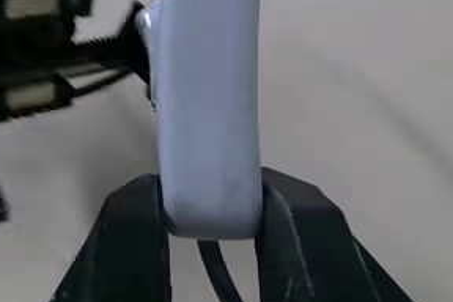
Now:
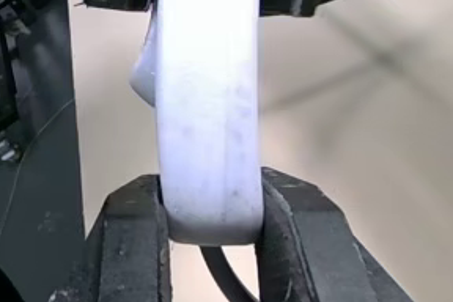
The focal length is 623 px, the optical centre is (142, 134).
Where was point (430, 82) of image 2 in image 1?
hidden
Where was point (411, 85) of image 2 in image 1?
hidden
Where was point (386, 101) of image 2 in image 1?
hidden
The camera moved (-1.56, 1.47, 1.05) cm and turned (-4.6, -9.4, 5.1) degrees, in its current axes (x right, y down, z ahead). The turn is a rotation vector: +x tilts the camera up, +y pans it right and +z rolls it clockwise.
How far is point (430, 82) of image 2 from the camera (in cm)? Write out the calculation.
In image 1: hidden, so can't triangulate
Estimated depth ≈ 24.7 cm
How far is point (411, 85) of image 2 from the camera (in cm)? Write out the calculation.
In image 1: hidden, so can't triangulate
Estimated depth ≈ 25.1 cm
